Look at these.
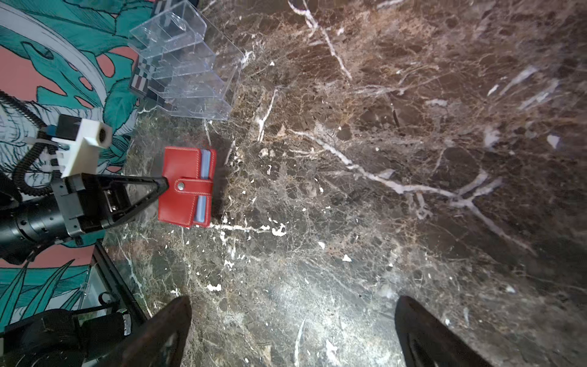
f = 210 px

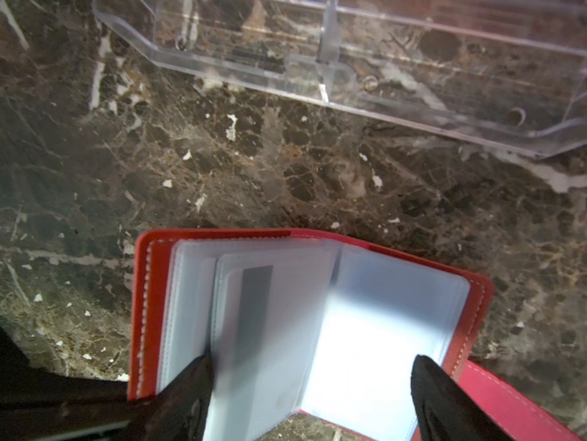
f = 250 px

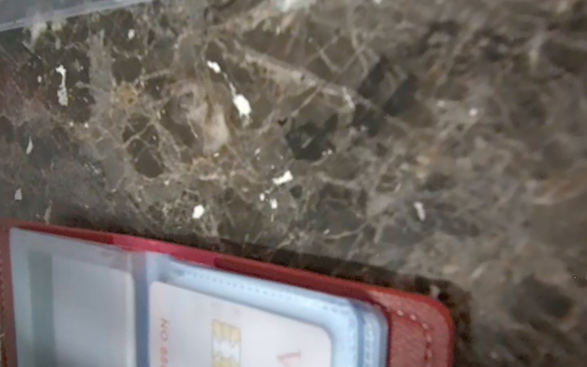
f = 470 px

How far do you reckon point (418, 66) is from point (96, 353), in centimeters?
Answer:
approximately 11.4 cm
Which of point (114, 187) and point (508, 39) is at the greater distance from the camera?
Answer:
point (114, 187)
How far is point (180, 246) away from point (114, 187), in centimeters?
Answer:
approximately 3.5 cm
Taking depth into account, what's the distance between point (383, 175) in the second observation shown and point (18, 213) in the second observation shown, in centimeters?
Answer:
approximately 24.8 cm
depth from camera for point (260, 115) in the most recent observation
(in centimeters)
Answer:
approximately 10.8 cm
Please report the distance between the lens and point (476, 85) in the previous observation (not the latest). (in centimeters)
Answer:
approximately 10.1 cm
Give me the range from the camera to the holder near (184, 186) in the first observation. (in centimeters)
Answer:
approximately 29.0 cm
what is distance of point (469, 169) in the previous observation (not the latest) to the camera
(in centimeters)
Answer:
approximately 10.6 cm
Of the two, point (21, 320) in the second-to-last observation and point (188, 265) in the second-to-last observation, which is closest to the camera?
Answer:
point (188, 265) in the second-to-last observation
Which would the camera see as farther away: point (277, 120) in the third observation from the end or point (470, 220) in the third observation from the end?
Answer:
point (277, 120) in the third observation from the end
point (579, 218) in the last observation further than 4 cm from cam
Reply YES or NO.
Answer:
YES
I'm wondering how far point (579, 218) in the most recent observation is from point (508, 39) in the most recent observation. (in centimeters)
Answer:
approximately 2.9 cm
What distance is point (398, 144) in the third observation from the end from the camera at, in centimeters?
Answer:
approximately 18.9 cm
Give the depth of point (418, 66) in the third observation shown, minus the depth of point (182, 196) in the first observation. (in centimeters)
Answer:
-20.4 cm
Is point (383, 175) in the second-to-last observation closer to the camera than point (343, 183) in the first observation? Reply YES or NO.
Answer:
YES
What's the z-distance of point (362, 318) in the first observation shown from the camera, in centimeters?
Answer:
approximately 18.4 cm
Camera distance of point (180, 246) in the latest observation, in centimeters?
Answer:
approximately 12.2 cm
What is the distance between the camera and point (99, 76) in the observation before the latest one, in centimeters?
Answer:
approximately 15.2 cm
